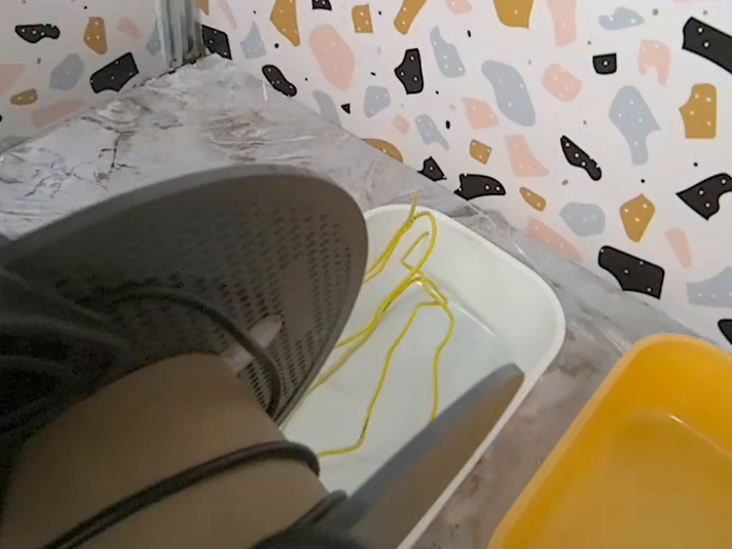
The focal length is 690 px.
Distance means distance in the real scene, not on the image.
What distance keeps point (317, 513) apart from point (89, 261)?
75mm

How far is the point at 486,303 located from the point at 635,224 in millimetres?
151

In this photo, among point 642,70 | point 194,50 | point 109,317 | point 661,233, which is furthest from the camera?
point 194,50

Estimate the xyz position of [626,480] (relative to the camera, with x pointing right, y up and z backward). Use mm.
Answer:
(165, -119, -449)

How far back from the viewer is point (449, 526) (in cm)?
42.7

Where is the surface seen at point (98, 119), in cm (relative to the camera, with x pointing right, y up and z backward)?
(-25.1, 13.9, -65.1)

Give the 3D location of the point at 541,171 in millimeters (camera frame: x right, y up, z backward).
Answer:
(151, 85, -584)

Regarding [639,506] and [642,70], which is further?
[642,70]

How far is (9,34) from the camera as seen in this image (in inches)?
24.73

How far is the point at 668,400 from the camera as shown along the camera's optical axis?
47.5cm

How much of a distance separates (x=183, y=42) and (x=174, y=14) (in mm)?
32

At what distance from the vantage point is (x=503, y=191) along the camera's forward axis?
2.038ft

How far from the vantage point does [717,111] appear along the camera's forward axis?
0.468 meters

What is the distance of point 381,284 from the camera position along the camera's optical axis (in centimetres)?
51.6

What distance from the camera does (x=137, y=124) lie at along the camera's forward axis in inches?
25.60

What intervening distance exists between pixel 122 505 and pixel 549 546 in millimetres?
329

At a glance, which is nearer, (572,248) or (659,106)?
(659,106)

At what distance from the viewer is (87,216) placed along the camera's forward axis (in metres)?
0.121

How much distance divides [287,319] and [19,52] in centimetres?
56.6

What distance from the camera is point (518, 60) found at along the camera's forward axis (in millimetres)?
542

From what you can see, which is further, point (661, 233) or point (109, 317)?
point (661, 233)

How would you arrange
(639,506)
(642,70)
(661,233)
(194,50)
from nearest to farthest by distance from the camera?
(639,506), (642,70), (661,233), (194,50)

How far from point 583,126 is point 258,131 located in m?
0.304
